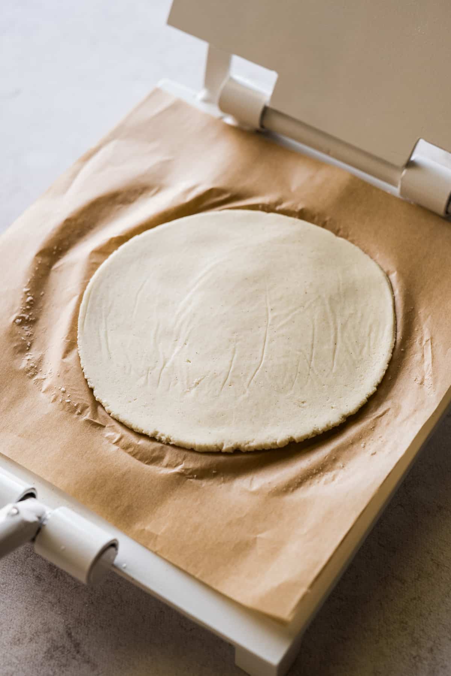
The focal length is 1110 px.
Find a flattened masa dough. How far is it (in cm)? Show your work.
Pixel: (235, 332)
Endpoints: (78, 340), (392, 324)
Apparent size = √((392 − 78)² + (340 − 324)²) = 314 px
Real size ≈ 14.5 cm
Depth = focal length × real size / apparent size = 1110 × 14.5 / 314 = 51.3 cm
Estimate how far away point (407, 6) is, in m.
0.52
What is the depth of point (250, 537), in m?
0.45
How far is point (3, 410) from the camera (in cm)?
49.0
